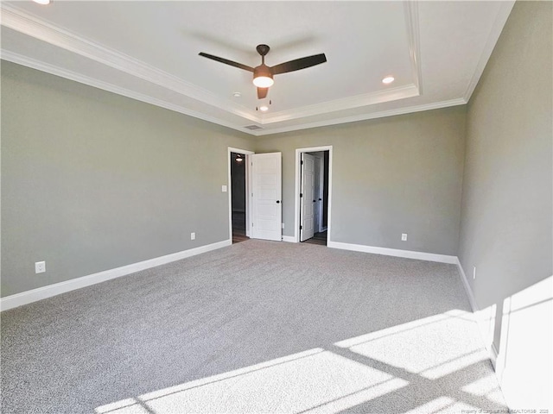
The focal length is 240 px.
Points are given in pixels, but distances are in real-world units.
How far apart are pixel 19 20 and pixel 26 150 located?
1.22m

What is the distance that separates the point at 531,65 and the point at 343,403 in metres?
2.26

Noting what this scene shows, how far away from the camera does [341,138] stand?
4789mm

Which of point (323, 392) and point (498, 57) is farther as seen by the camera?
point (498, 57)

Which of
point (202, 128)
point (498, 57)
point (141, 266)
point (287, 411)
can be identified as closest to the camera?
point (287, 411)

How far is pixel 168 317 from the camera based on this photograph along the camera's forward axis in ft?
7.69

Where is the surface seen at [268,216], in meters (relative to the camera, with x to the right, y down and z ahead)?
(-0.20, 0.24, 5.73)

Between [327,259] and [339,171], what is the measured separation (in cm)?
181

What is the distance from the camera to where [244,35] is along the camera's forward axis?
238cm

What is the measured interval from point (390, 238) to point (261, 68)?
3.62 meters

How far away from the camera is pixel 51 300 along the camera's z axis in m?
2.68

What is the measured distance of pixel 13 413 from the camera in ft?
4.39

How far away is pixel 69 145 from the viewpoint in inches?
114

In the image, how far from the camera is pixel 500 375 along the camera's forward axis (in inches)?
60.1

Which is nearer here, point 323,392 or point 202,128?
point 323,392

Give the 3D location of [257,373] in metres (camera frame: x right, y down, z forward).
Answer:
(-0.13, 1.15, 1.63)

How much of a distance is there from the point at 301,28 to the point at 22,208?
344cm

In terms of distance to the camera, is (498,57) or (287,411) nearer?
(287,411)

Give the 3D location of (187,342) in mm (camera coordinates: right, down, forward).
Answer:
(-739, 1124, 1970)

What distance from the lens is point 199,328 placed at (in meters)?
2.17

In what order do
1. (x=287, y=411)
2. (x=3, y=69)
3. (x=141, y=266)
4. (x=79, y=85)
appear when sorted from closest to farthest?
(x=287, y=411) → (x=3, y=69) → (x=79, y=85) → (x=141, y=266)

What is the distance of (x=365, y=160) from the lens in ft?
15.0

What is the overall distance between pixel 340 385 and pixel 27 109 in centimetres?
393
